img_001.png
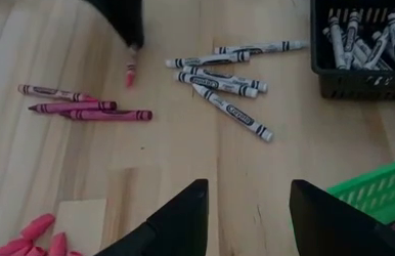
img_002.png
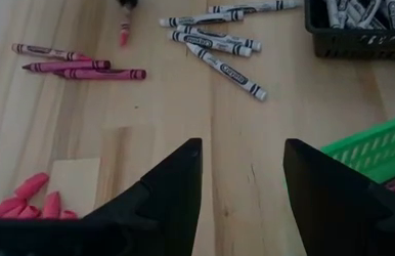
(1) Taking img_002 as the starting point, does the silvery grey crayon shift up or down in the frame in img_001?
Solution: down
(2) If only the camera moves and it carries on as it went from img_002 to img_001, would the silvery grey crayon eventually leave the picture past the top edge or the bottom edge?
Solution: the bottom edge
